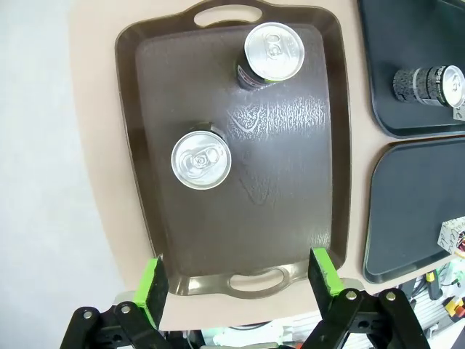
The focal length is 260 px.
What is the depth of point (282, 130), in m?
0.334
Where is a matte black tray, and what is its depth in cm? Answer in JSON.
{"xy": [417, 181], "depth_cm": 38.2}
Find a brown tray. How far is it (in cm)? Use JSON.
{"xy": [278, 206], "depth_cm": 36.9}
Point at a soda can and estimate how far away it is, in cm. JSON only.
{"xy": [200, 155], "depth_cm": 21.9}
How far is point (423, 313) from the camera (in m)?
0.756
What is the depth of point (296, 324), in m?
0.657
